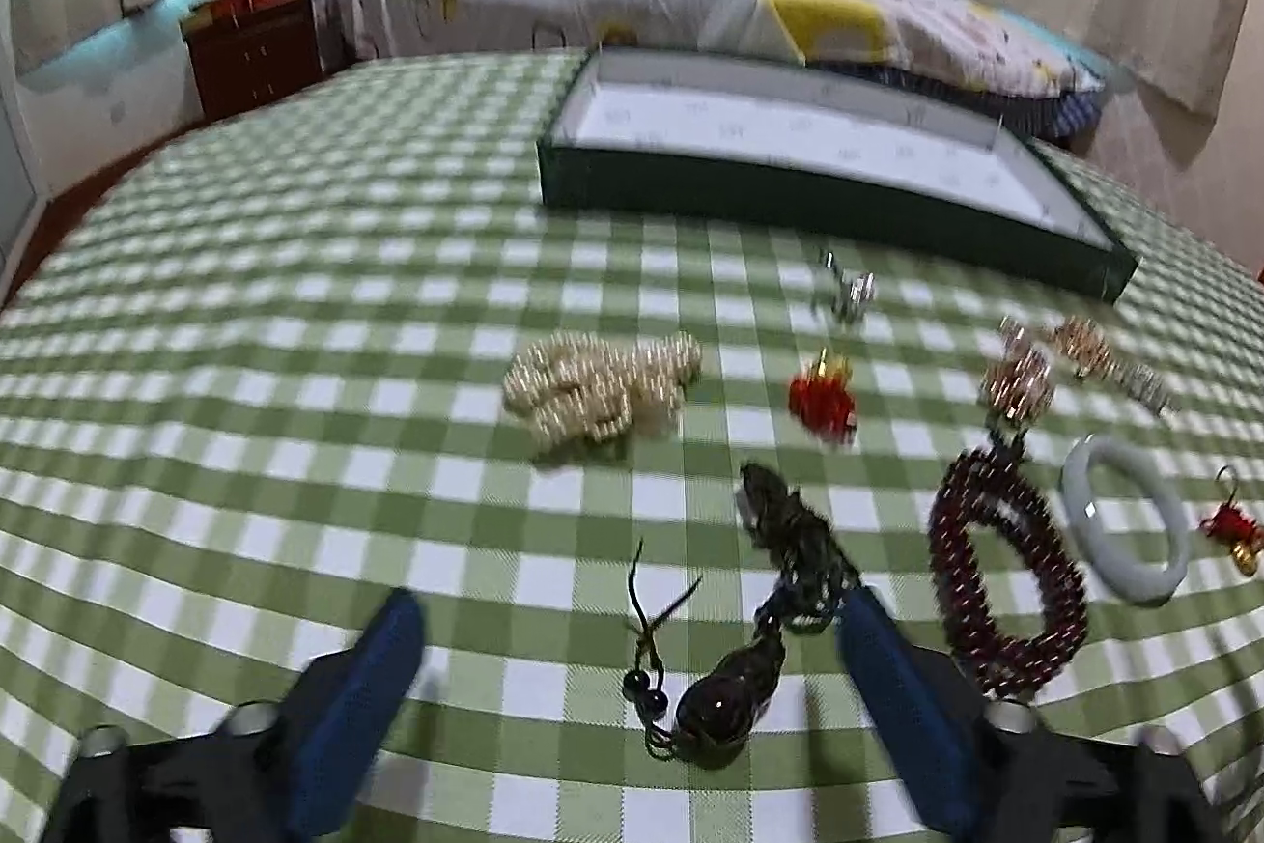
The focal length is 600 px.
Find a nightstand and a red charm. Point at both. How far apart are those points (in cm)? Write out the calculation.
Nightstand: pixel (255, 58), depth ≈ 135.2 cm
Red charm: pixel (818, 394), depth ≈ 18.0 cm
Offset in the image plane ≈ 179.5 cm
Depth offset = 135.2 - 18.0 = 117.2 cm
Distance = √(offset in the image plane² + depth offset²) = √(179.5² + 117.2²) = 214.4 cm
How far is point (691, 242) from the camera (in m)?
0.248
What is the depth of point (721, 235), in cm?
25.4
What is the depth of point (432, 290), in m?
0.219
